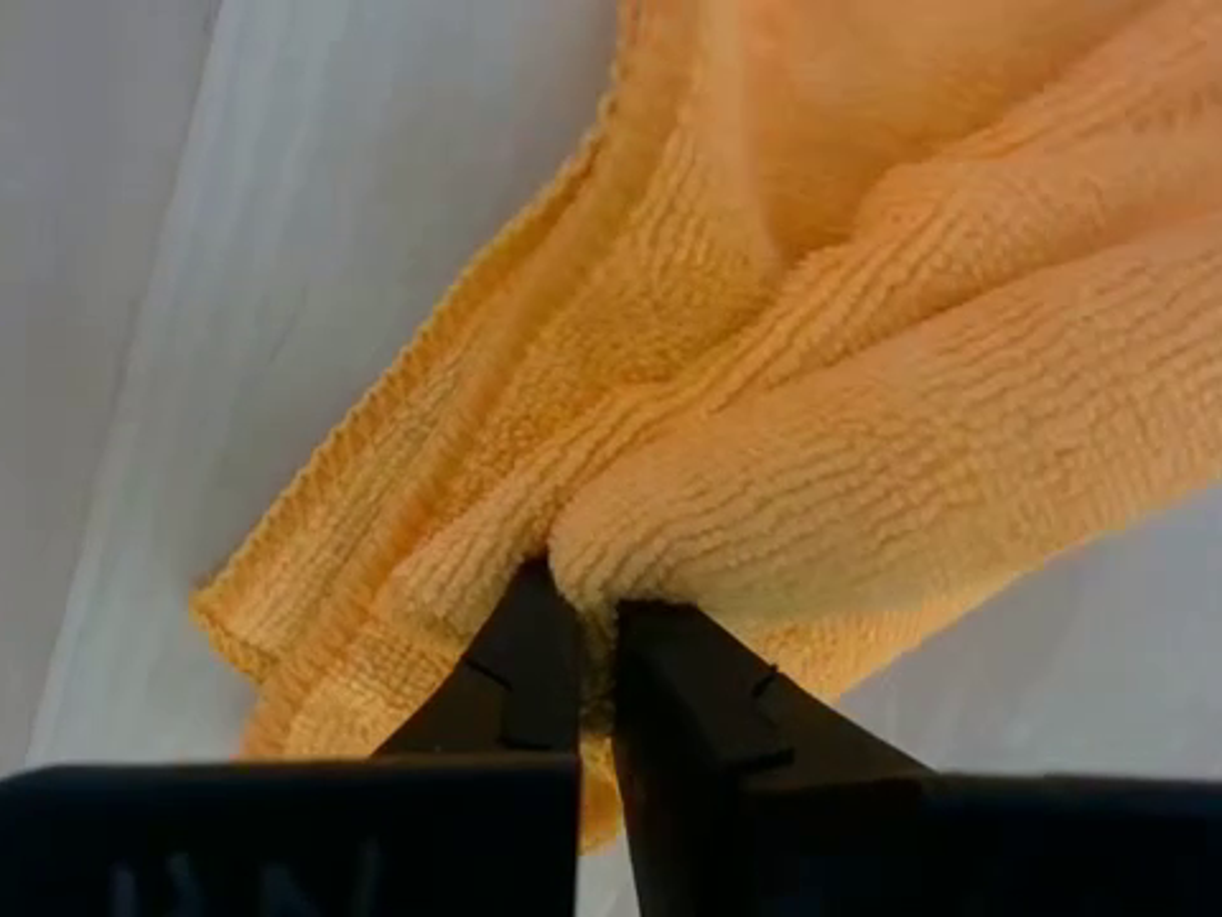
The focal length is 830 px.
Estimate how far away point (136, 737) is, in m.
0.140
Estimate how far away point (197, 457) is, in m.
0.127
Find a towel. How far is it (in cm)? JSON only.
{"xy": [889, 317], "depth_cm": 10.5}
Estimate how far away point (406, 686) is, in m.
0.119
